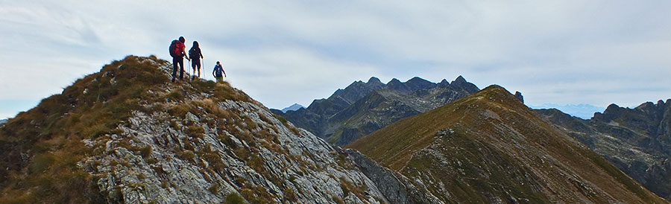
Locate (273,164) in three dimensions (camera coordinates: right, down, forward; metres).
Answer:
(-4.46, 4.51, 20.38)

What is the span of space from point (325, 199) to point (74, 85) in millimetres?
23352

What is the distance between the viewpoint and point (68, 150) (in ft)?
47.6

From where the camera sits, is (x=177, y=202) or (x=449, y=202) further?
(x=449, y=202)

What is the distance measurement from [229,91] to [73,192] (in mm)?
16060

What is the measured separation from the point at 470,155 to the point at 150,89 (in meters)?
73.4

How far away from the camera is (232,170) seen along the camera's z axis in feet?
57.0

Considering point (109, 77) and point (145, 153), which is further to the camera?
point (109, 77)

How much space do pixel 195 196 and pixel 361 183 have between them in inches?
658

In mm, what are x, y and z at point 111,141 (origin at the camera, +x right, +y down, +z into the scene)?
(-11847, 2070, 15039)

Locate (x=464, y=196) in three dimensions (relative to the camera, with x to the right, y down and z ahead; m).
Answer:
(26.92, 19.90, 59.53)

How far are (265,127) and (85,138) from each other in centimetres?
1222

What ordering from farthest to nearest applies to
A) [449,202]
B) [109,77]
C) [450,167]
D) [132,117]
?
[450,167], [449,202], [109,77], [132,117]

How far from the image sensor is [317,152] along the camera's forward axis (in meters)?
28.1

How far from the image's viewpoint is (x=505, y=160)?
7606 cm

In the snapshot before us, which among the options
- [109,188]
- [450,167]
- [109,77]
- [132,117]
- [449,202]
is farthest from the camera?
[450,167]

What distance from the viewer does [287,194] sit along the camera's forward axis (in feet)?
61.1

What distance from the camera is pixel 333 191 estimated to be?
2255 centimetres

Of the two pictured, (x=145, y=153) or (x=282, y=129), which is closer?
(x=145, y=153)

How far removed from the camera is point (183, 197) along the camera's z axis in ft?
45.5

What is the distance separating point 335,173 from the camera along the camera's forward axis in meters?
26.2

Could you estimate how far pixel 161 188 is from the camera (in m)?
13.6

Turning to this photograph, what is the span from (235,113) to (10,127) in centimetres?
1464
